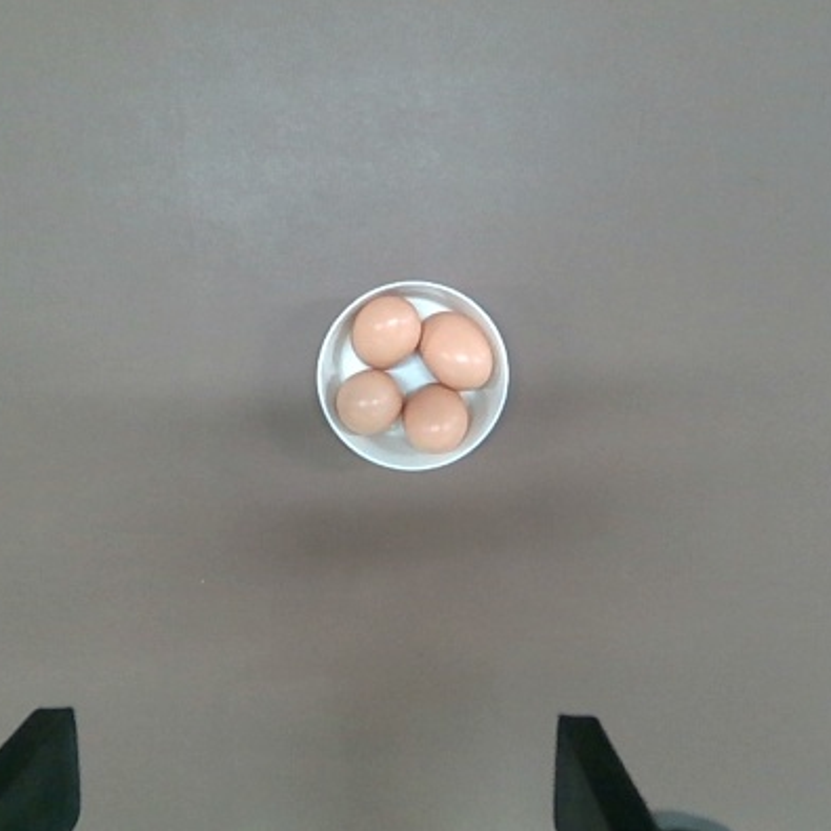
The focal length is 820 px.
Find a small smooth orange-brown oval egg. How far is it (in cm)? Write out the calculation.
Location: (383, 337)
Edges: (386, 295), (386, 367)
Span in the image = 367 − 295 = 72 px
Real span ≈ 4.4 cm
Depth = focal length × real span ÷ span in the image = 820 × 4.4 ÷ 72 = 50.1 cm
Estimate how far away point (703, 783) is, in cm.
62.8
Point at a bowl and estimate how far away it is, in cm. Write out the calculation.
Location: (388, 451)
Edges: (316, 375), (508, 375)
Span in the image = 508 − 316 = 192 px
Real span ≈ 12.2 cm
Depth = focal length × real span ÷ span in the image = 820 × 12.2 ÷ 192 = 52.1 cm
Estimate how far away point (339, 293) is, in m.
0.54
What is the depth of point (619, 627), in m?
0.60
